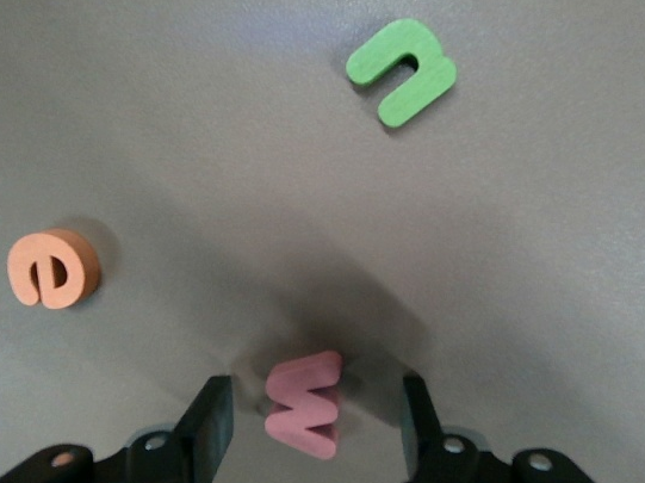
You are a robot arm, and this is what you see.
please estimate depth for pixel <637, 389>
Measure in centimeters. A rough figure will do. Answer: 14 cm or so.
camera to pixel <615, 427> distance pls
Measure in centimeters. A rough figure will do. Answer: Somewhere near 15 cm.
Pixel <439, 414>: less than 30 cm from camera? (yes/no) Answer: Yes
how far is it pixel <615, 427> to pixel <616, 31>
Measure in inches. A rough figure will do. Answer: roughly 5 in
